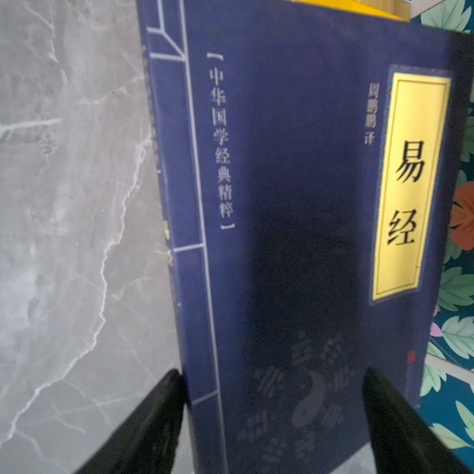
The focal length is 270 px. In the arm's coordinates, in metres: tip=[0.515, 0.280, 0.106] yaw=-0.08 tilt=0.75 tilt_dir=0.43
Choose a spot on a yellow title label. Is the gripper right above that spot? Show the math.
Yellow title label: at (418, 104)
Where the gripper would land: (258, 373)
Error right in the image: about 0.066 m
Error up in the image: about 0.096 m
Image right, in the arm's axes = (cos(yaw), sin(yaw)) = (cos(-0.08), sin(-0.08)) = (0.997, -0.080)
Image up, in the arm's axes = (-sin(yaw), cos(yaw)) = (0.080, 0.997)
Move = error right * image right + error up * image up = 0.066 * (0.997, -0.080) + 0.096 * (0.080, 0.997) = (0.073, 0.090) m
Target = tip + move = (0.515, 0.280) + (0.073, 0.090) = (0.588, 0.370) m
Length of the move = sqrt(0.073^2 + 0.090^2) = 0.116 m
Lined up (within 0.02 m)? 0.116 >= 0.02, so no
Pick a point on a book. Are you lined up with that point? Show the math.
Book: at (307, 104)
Where the gripper would land: (258, 373)
Error right in the image: about 0.014 m
Error up in the image: about 0.089 m
Image right, in the arm's axes = (cos(yaw), sin(yaw)) = (cos(-0.08), sin(-0.08)) = (0.997, -0.080)
Image up, in the arm's axes = (-sin(yaw), cos(yaw)) = (0.080, 0.997)
Move = error right * image right + error up * image up = 0.014 * (0.997, -0.080) + 0.089 * (0.080, 0.997) = (0.021, 0.088) m
Target = tip + move = (0.515, 0.280) + (0.021, 0.088) = (0.536, 0.368) m
Length of the move = sqrt(0.021^2 + 0.088^2) = 0.090 m
Lined up (within 0.02 m)? 0.090 >= 0.02, so no
